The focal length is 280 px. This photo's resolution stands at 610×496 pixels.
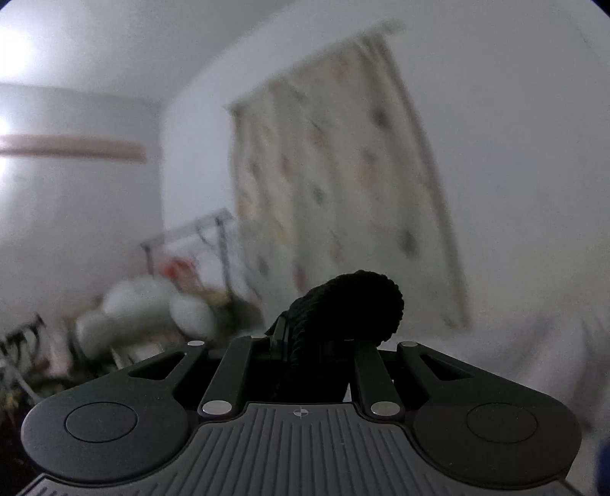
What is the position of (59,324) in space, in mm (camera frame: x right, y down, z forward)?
(-1328, 370, 1125)

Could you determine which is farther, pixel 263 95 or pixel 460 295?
pixel 263 95

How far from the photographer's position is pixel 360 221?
1114mm

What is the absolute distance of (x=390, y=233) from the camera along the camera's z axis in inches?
41.03

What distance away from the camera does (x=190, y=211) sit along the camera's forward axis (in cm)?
180.0

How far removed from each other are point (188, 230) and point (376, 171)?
1.284m

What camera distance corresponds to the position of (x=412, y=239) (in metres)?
0.995

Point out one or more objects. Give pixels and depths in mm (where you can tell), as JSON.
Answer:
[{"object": "curtain", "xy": [343, 183], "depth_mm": 1153}, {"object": "metal rack", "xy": [195, 233], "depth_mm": 1748}, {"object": "black garment", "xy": [351, 305]}]

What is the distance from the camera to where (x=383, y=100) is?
40.56 inches

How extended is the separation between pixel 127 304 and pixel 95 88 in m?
1.932

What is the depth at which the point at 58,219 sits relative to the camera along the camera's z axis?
1444 millimetres

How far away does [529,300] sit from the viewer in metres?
0.738

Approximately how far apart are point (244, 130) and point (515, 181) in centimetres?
136.0

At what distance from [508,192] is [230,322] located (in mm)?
1414

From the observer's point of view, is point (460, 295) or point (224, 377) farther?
point (460, 295)

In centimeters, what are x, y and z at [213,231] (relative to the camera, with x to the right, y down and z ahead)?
(-51.5, -15.3, 163.0)

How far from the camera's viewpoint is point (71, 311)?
57.03 inches

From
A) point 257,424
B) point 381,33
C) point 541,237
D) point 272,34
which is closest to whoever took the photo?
point 257,424
